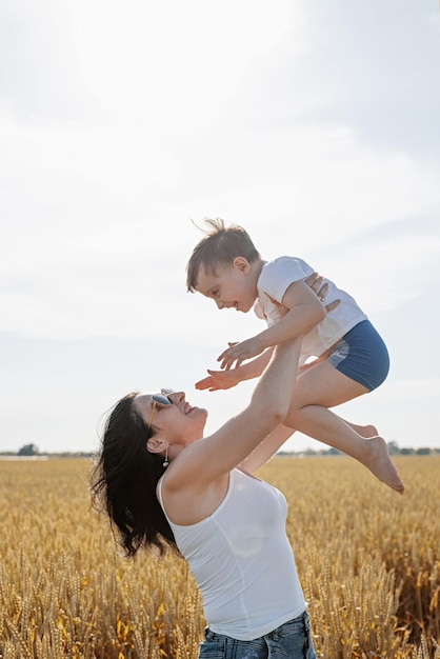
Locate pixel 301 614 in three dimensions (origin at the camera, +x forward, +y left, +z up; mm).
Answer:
(2594, -271, -947)

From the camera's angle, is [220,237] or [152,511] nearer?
[152,511]

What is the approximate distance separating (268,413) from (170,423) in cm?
42

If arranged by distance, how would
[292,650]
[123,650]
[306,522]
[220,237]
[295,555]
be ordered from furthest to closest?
1. [306,522]
2. [295,555]
3. [123,650]
4. [220,237]
5. [292,650]

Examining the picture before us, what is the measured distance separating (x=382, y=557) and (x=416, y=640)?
188cm

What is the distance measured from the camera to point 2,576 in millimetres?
4715

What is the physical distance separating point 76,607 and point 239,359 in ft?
7.25

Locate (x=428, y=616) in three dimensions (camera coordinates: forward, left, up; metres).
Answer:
(5.96, -1.60, -2.19)

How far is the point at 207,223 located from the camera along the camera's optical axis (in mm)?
3650

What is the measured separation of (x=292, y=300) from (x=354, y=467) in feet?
98.0

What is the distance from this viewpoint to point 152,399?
109 inches

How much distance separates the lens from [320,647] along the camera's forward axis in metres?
3.84

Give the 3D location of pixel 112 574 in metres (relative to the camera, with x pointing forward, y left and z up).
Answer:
(4.54, 0.63, -1.43)

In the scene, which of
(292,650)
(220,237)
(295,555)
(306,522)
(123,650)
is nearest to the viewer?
(292,650)

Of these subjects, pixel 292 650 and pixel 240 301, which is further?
pixel 240 301

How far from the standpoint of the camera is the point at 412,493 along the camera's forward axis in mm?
14211

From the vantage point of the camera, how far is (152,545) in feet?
9.89

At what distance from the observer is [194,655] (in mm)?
3393

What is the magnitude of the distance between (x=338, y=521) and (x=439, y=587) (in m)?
2.75

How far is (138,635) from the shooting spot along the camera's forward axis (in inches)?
129

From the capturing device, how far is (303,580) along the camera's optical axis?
5.33 meters

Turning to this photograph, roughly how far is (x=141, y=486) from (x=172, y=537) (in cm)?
26

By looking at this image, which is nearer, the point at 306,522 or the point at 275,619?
the point at 275,619
